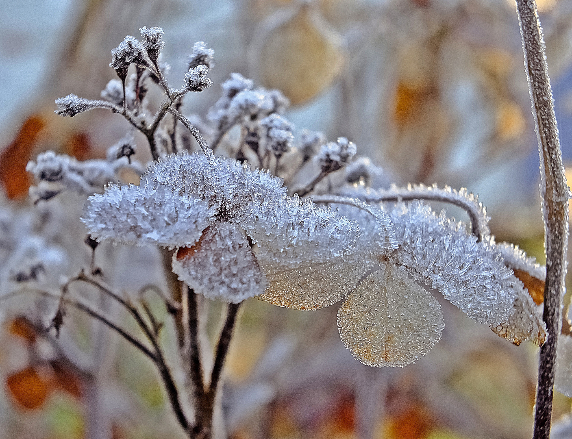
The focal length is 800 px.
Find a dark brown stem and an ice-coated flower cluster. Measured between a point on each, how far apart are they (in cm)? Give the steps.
Dark brown stem: at (195, 350), depth ≈ 12.3 cm
Ice-coated flower cluster: at (316, 253), depth ≈ 10.4 cm
Gap in the image plane ≈ 2.4 cm
Depth gap = 12.3 − 10.4 = 1.9 cm
Straight-line distance = √(gap in the image plane² + depth gap²) = √(2.4² + 1.9²) = 3.1 cm
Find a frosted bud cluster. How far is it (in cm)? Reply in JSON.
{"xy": [72, 174], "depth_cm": 12.1}
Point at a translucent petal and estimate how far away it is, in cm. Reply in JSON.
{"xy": [146, 216], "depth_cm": 9.7}
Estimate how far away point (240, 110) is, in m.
0.117
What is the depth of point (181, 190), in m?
0.102
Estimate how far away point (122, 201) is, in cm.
9.7
